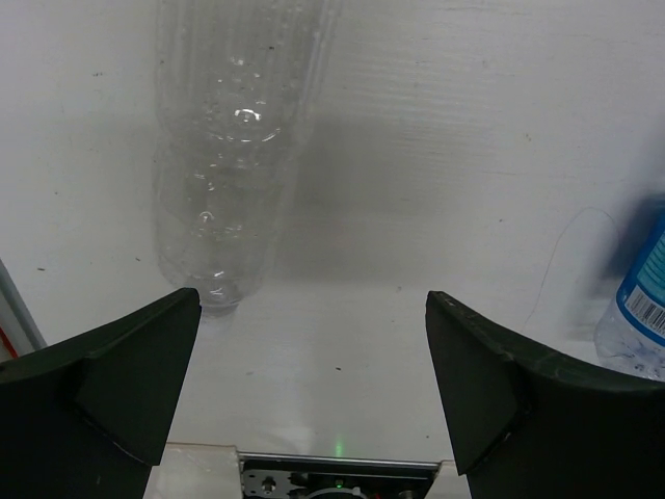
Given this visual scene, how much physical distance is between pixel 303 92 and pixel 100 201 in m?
0.13

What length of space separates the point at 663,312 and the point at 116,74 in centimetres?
29.7

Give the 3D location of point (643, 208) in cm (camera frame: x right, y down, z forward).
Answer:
(17.9, -2.5, 22.6)

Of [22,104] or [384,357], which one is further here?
[384,357]

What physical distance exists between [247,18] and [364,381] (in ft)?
0.88

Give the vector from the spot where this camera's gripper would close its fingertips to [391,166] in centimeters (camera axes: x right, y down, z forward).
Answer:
(4.0, -6.2, 6.4)

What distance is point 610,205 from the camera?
0.23m

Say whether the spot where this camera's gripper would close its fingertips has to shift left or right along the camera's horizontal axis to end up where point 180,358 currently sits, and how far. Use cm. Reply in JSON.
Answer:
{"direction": "left", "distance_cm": 4.2}

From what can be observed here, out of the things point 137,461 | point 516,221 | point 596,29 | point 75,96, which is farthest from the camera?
point 516,221

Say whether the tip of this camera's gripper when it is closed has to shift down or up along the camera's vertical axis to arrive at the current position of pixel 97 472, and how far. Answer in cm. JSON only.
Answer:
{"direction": "down", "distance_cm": 2.9}

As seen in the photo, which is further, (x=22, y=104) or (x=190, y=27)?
(x=22, y=104)

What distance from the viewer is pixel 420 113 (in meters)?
0.20

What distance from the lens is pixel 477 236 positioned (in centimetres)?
24.1

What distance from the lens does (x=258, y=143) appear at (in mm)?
208

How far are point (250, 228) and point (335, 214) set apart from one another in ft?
0.17

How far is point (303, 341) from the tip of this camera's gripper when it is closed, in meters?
0.16

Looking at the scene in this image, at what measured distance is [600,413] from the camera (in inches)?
2.17

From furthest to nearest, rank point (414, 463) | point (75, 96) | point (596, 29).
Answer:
1. point (414, 463)
2. point (75, 96)
3. point (596, 29)

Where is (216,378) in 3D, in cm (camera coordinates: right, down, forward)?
(-8.9, 10.4, 33.7)

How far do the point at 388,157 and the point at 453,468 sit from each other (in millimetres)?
363

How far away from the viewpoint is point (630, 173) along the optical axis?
0.699 feet

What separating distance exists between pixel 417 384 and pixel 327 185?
0.652 feet

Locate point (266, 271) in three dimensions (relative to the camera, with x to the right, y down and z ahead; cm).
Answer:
(-3.7, 1.2, 26.1)

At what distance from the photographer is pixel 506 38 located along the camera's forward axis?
0.17m

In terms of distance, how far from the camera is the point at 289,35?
176mm

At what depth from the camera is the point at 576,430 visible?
0.198ft
